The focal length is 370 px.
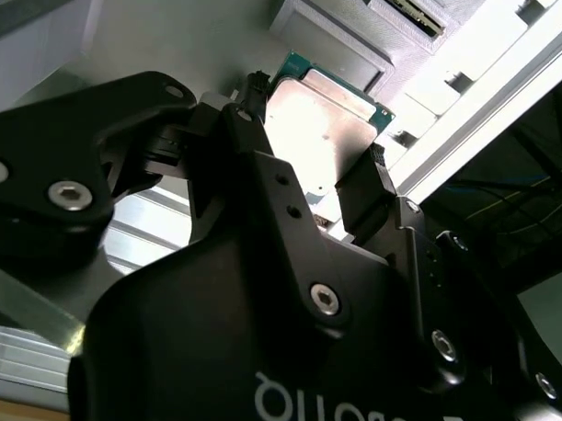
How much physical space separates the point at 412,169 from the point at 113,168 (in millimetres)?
180

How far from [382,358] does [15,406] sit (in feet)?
3.507

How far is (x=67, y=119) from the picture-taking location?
78mm

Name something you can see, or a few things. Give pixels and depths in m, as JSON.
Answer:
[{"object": "cpu", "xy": [332, 114], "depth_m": 0.145}]

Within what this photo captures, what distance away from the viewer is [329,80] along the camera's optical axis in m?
0.139

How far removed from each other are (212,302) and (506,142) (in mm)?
1285

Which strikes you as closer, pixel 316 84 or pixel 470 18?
pixel 316 84

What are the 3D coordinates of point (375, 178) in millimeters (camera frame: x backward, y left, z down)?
(-145, -38, -13)

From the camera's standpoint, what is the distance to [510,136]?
1.098 metres

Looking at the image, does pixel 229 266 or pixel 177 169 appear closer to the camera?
pixel 229 266

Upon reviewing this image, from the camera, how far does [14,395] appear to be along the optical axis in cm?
83.8

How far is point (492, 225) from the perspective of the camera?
1.359m

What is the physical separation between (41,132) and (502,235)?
1604 mm

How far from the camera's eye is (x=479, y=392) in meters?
0.083

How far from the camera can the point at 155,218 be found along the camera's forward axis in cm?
24.8

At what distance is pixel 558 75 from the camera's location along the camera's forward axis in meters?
0.181

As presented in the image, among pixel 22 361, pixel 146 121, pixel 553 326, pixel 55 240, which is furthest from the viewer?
pixel 553 326

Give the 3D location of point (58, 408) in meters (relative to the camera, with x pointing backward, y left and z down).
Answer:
(-0.850, 0.523, 0.466)
